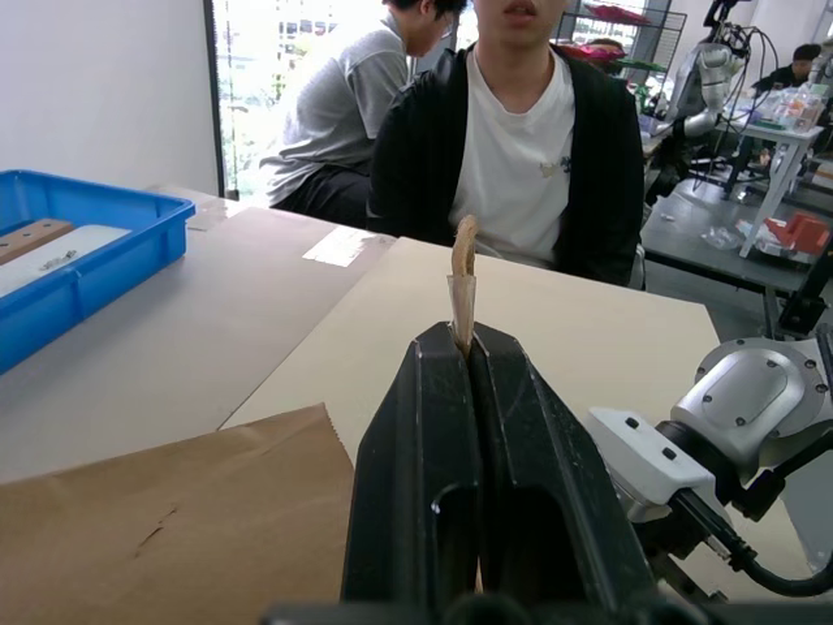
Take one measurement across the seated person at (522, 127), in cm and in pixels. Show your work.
Physical span ≈ 43.5 cm
Edge pixels: (396, 99), (640, 153)
Span in pixels = √((640 - 396)² + (153 - 99)²) = 250 px
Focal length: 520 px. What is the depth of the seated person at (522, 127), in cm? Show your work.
Distance from the camera = focal length · physical span / span in pixels = 520 · 43.5 / 250 = 90.5 cm
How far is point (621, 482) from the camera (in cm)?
21.9
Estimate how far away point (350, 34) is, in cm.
120.1
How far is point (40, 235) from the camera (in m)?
0.515
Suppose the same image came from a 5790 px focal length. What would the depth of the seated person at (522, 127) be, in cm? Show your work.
Distance from the camera = focal length · physical span / span in pixels = 5790 · 43.5 / 250 = 1007.5 cm
